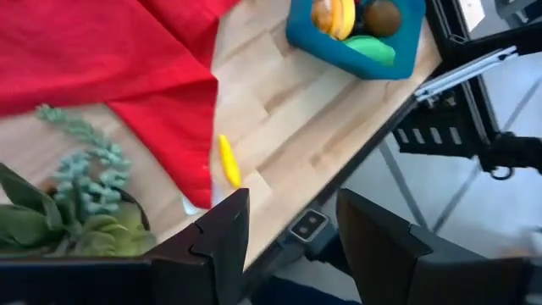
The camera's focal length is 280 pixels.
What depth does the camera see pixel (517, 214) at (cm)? Judging by eye, pixel (517, 214) is 276.1 cm from the camera.
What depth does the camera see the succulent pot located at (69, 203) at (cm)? Judging by eye, the succulent pot located at (69, 203) is 20.2 cm from the camera.
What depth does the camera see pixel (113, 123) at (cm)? Judging by eye, pixel (113, 123) is 27.5 cm from the camera.
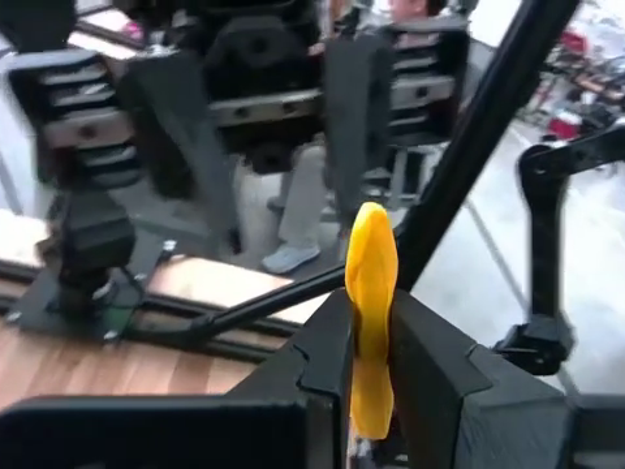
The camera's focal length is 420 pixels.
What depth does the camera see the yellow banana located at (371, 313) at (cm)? Judging by eye, the yellow banana located at (371, 313) is 9.8 cm from the camera.
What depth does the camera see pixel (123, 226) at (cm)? Judging by eye, pixel (123, 226) is 49.2 cm from the camera.
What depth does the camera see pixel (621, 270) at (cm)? Judging by eye, pixel (621, 270) is 347.6 cm from the camera.
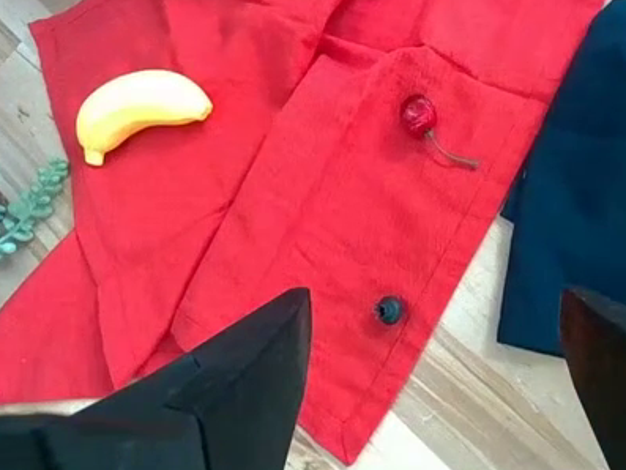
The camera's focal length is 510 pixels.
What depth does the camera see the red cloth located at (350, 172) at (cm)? Judging by eye, the red cloth located at (350, 172) is 29.6 cm from the camera.
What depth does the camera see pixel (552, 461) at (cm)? Judging by eye, pixel (552, 461) is 23.8 cm from the camera.
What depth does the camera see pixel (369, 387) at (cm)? Judging by eye, pixel (369, 387) is 27.7 cm from the camera.
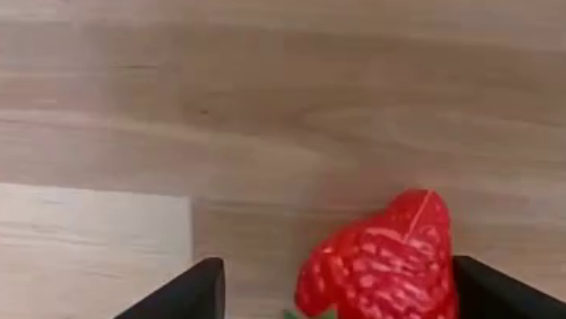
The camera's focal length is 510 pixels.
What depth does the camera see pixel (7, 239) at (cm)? Judging by eye, pixel (7, 239) is 11.8 cm from the camera.
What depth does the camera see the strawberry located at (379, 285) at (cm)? Judging by eye, the strawberry located at (379, 285) is 9.3 cm from the camera.
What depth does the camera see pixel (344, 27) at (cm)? Judging by eye, pixel (344, 27) is 9.6 cm from the camera.
